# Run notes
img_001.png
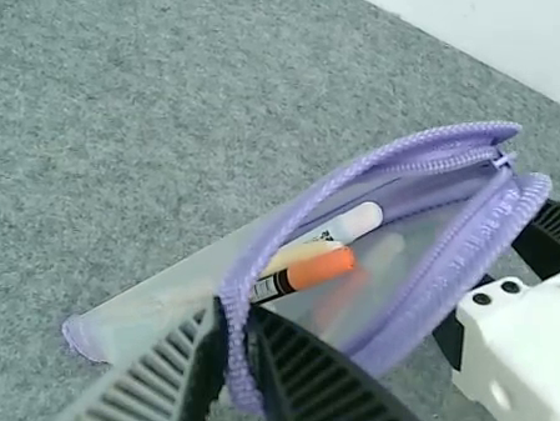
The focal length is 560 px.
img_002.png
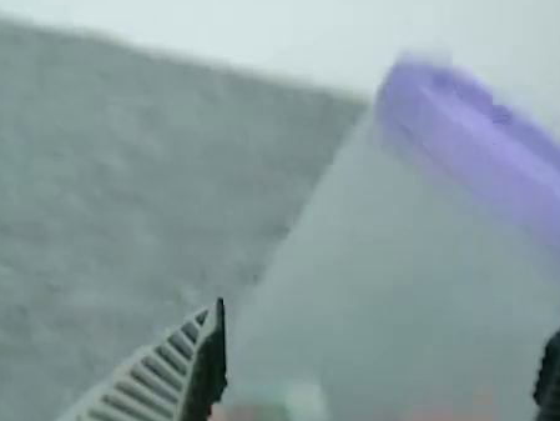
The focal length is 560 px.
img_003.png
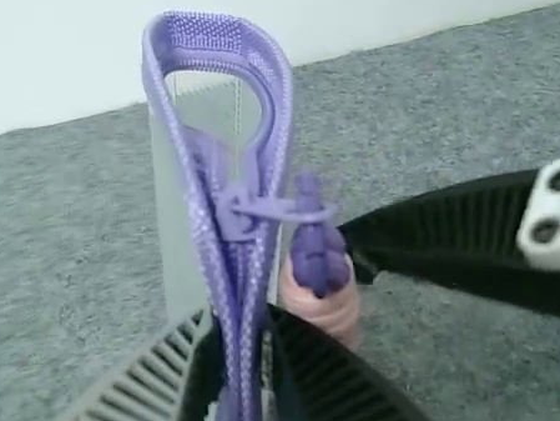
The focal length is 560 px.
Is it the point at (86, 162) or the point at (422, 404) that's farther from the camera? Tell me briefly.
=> the point at (86, 162)
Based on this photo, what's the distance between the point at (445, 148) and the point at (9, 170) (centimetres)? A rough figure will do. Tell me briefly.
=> Estimated: 34 cm.
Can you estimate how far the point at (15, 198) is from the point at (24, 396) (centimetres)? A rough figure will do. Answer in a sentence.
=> They're about 17 cm apart.
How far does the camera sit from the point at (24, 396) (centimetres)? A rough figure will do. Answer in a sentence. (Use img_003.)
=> It's roughly 31 cm from the lens.
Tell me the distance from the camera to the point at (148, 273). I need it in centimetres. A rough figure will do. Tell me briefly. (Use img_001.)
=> About 32 cm.
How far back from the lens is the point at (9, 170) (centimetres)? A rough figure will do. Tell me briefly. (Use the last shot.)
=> 44 cm or so.
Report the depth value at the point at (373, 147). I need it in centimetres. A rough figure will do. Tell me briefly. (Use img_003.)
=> Approximately 44 cm.
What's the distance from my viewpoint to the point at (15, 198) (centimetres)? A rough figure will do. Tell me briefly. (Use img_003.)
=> Around 42 cm.
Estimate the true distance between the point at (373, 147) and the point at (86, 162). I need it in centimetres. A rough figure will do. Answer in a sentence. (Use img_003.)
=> That's roughly 23 cm.
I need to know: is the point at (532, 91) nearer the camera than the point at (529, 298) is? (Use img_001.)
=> nope
